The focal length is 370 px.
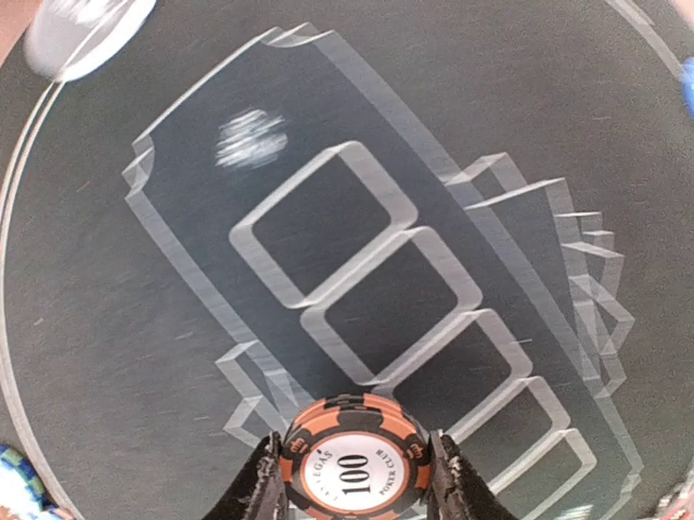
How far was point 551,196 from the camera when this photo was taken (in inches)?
4.73

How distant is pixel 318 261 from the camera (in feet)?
0.382

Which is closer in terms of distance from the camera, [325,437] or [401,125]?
[325,437]

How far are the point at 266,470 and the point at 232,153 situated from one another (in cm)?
9.4

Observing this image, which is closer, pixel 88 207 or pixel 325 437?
pixel 325 437

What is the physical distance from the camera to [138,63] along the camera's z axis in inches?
4.28

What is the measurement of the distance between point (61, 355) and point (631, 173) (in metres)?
0.247

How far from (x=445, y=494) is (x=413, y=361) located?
52 mm

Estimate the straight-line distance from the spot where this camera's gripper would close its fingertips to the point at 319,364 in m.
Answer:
0.034

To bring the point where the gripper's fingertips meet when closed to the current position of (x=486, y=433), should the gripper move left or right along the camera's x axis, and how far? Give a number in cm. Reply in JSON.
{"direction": "right", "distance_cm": 4.9}

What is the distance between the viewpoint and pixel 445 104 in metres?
0.116

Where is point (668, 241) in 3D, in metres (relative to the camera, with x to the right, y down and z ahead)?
(0.144, -0.007, 0.125)

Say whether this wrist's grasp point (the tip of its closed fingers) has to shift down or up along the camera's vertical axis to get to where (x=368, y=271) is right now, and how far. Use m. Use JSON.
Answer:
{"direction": "up", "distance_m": 0.050}

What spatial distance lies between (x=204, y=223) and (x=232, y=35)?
0.069 m

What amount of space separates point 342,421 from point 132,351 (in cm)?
8.4

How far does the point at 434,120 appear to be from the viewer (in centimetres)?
11.6

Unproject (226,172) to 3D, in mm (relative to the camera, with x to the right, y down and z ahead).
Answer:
(-41, -27, 113)

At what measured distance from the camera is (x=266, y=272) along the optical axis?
4.55 inches

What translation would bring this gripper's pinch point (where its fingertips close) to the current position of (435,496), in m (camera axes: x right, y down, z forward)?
(0.019, 0.006, -0.014)

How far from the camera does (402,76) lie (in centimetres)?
11.5

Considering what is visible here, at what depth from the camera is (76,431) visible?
0.113 m

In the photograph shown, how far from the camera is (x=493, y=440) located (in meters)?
0.124

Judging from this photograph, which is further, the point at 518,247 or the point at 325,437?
the point at 518,247

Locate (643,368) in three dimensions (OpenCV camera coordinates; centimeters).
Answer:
(13.4, 5.1, 12.7)

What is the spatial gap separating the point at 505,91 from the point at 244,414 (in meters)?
0.149
